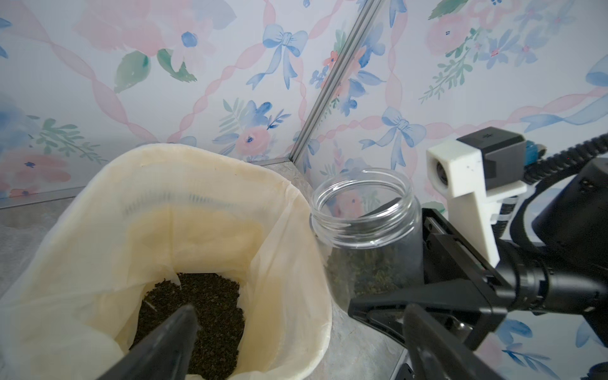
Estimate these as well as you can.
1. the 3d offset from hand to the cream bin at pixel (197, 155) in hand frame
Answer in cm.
13.7cm to the left, then 0.3cm up, then 21.4cm forward
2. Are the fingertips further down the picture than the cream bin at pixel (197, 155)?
yes
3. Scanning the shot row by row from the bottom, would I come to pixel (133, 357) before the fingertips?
yes
